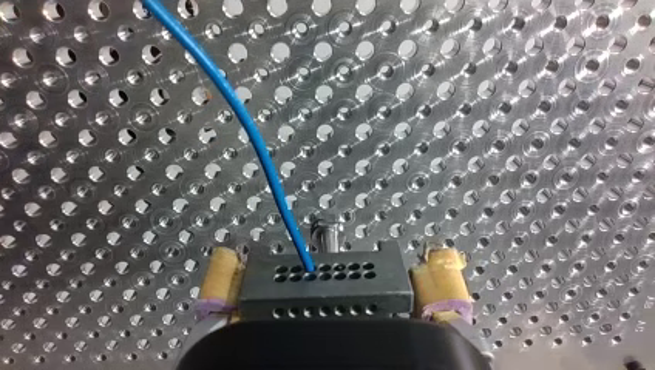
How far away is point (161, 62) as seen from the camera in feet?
0.721

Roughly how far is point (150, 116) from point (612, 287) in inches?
11.26

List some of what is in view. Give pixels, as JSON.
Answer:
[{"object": "blue cable", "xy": [240, 110]}, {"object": "dark connector block", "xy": [322, 290]}]

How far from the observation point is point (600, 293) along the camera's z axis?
0.951 feet

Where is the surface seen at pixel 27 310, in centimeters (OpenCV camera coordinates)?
(-18.5, 6.9, 28.5)

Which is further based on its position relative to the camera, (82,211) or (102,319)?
(102,319)

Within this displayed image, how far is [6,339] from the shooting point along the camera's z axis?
0.968ft

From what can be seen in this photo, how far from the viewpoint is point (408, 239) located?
0.268 meters

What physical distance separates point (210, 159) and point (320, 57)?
77 millimetres

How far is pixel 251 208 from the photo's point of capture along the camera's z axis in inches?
10.12

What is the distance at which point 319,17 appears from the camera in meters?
0.212

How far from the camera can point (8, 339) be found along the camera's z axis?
0.968ft

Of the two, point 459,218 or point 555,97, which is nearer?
point 555,97

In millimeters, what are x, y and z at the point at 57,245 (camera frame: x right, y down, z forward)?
(-154, 27, 264)

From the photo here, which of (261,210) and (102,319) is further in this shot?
(102,319)

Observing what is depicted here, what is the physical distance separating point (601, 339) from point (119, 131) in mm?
320

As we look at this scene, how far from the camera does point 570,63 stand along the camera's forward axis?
225 millimetres

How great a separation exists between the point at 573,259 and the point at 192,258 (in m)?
0.225
